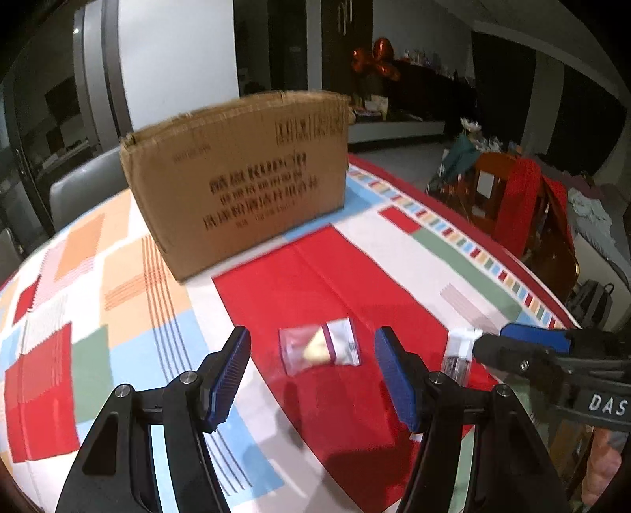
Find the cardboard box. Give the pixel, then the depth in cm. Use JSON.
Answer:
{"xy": [237, 178], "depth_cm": 20.6}

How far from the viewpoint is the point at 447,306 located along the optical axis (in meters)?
0.216

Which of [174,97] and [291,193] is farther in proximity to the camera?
[174,97]

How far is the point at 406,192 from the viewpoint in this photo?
365 mm

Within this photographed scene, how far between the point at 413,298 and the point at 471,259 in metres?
0.115

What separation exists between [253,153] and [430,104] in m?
3.642

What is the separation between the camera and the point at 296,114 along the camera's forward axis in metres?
0.197

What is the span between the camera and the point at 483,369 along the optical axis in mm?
167

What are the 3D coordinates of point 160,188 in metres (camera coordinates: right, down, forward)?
(-0.127, -0.066, 0.166)

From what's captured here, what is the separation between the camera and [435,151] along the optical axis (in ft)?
8.664

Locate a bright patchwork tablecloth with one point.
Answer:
(99,300)

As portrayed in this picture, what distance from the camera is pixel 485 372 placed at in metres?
0.165

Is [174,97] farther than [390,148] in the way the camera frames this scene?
No

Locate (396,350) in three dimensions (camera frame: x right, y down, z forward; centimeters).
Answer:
(3.6, 3.5, 9.5)

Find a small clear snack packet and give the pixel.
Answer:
(320,346)

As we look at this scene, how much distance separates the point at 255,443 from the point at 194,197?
0.207 metres

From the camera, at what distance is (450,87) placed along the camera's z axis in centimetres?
247.1

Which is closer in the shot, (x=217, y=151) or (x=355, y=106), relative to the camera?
(x=217, y=151)

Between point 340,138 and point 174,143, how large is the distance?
175 mm

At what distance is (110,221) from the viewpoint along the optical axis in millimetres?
346
